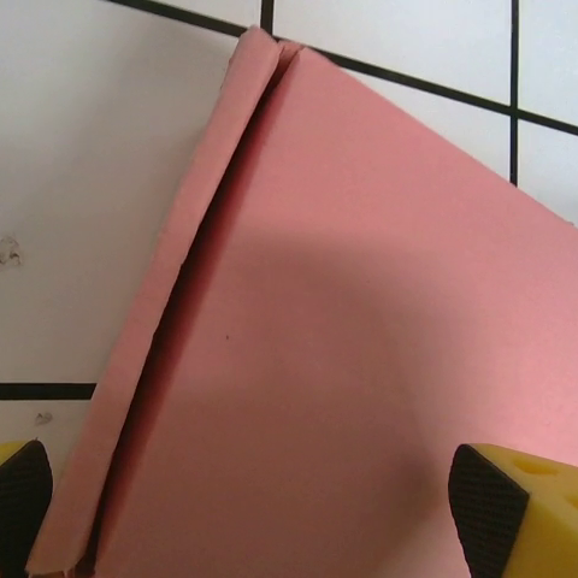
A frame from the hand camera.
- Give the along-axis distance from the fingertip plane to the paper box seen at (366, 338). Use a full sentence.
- In the pointing direction, the distance still to close between the jaws and the paper box seen at (366, 338) is 12 mm.
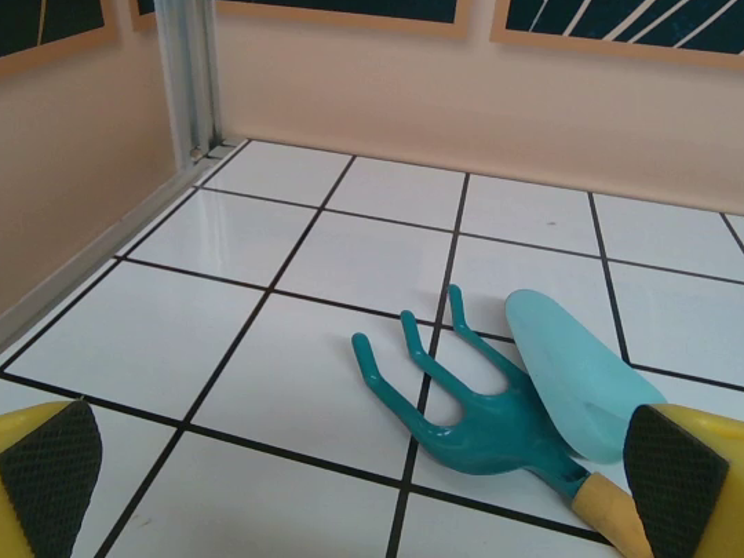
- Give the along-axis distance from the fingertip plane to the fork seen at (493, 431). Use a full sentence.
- In the pointing direction, the distance still to close between the jaws and the fork seen at (493, 431) is 102 mm.
